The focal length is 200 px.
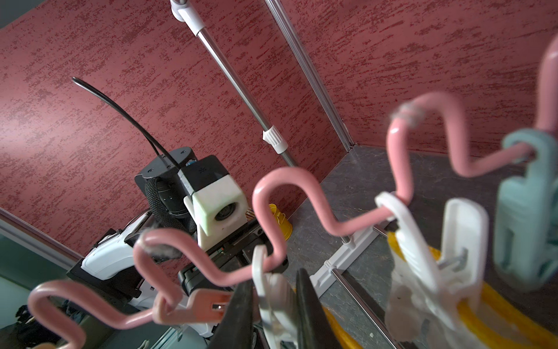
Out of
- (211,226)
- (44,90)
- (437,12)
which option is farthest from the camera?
(44,90)

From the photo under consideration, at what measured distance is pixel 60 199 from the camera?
0.58 m

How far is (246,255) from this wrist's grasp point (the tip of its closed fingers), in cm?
9.1

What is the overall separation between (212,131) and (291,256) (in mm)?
506

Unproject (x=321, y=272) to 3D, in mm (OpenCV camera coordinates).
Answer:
(123, 255, 525)

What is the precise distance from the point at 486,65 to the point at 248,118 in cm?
64.7

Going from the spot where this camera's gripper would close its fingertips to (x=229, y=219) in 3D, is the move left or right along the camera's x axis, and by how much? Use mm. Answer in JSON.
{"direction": "left", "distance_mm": 36}

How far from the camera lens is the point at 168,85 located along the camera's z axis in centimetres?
63.9

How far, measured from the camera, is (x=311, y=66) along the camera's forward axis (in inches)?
31.38

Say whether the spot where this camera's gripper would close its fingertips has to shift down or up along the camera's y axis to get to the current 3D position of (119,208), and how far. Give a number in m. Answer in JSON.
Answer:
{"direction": "down", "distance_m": 0.067}

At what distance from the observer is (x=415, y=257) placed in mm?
88

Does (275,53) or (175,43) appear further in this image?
(275,53)

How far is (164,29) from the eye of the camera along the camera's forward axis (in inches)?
23.97

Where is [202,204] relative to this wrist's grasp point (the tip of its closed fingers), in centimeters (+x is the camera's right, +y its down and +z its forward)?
(-5.0, -3.0, 3.6)

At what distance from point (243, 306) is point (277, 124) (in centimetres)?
77.4

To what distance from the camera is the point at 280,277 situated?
8.9 cm

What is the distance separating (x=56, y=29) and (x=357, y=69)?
86.3cm

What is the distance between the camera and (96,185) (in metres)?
0.61

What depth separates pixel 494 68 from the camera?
39.5 centimetres

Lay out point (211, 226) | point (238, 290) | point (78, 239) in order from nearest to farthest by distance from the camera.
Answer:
point (238, 290)
point (211, 226)
point (78, 239)

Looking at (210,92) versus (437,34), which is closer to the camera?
(437,34)

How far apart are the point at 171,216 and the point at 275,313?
0.643 ft

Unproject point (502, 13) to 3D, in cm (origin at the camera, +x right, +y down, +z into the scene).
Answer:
(39.5, -25.4, 33.9)

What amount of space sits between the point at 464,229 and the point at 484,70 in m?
0.53

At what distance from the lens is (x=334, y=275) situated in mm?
507

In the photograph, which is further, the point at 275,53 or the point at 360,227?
the point at 275,53

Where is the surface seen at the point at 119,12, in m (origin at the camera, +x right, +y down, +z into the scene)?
(-0.450, -0.424, 0.559)
